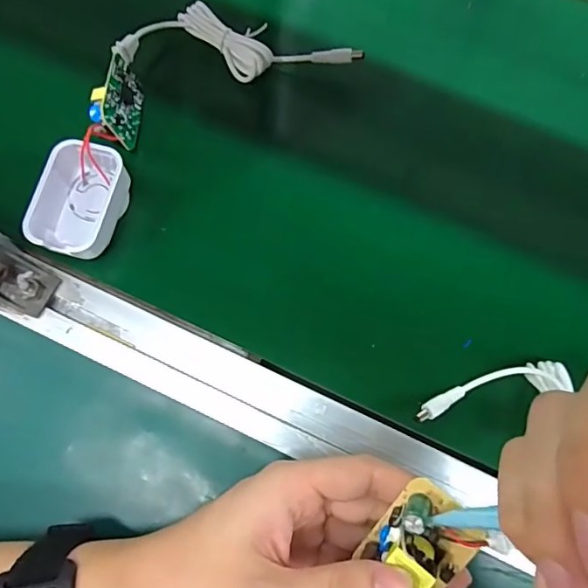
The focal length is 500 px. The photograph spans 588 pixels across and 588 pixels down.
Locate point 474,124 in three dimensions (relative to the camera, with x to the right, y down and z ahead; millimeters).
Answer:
(186, -174, 507)

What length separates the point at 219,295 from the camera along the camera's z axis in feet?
1.277

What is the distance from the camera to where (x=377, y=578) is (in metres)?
0.203

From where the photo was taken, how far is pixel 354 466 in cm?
22.9

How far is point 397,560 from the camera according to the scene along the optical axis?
0.677 ft

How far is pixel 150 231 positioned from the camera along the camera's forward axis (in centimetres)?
35.3

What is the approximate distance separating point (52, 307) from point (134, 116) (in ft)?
0.478

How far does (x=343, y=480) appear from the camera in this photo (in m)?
0.226

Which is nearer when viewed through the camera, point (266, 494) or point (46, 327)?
point (266, 494)

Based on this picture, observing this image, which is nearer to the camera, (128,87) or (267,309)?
(128,87)

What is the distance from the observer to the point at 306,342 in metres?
0.422

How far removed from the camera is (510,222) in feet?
1.693

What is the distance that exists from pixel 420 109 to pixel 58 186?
1.199 feet

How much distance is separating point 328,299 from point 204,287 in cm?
11.0

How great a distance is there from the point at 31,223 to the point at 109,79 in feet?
0.359

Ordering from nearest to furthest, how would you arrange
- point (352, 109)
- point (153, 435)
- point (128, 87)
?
point (153, 435) < point (128, 87) < point (352, 109)

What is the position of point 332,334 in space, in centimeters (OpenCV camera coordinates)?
(3.3, 3.5, 43.0)

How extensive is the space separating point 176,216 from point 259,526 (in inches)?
8.87

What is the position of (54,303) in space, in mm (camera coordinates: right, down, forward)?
(-149, 6, 312)

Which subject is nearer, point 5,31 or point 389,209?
point 389,209

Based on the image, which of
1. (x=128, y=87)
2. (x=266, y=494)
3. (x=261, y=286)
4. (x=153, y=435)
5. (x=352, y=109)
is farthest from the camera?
(x=352, y=109)

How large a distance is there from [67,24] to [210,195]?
44.7 centimetres

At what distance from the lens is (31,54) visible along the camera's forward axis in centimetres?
60.6
